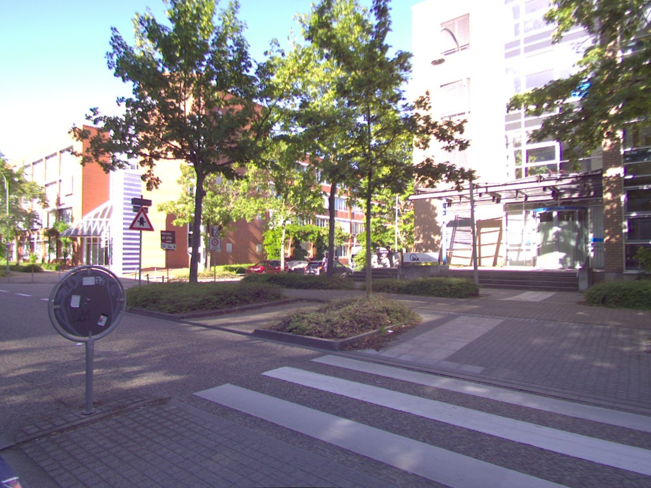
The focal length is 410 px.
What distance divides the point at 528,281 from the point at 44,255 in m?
52.9

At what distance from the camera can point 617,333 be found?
7.59 m

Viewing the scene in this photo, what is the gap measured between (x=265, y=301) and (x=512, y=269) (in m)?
13.0

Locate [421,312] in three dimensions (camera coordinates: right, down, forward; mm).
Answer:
(2315, 1631, 10074)

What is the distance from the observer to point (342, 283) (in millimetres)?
16333

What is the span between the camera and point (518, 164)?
72.6 feet

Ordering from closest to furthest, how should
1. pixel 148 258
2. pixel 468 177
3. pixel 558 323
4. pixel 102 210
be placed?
1. pixel 558 323
2. pixel 468 177
3. pixel 148 258
4. pixel 102 210

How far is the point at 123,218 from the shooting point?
33241mm

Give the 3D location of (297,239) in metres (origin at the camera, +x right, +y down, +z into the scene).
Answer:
(-3.48, -0.56, 49.35)

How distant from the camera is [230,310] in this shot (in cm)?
1085

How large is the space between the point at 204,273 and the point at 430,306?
31.6m

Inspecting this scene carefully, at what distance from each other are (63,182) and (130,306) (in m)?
41.4

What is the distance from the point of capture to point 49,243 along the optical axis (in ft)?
145

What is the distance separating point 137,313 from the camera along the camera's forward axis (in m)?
10.5

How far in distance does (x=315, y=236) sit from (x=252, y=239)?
27.3 ft

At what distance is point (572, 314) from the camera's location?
9.51 metres

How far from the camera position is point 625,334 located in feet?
24.6

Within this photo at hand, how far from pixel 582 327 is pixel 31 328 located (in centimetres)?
1104

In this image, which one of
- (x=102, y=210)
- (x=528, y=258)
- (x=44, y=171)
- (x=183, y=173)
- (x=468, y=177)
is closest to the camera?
(x=468, y=177)

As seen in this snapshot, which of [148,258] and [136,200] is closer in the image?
[136,200]

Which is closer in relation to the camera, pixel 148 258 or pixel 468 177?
pixel 468 177

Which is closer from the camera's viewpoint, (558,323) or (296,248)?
(558,323)

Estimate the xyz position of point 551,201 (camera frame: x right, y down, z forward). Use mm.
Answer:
(10816, -1963, 20280)
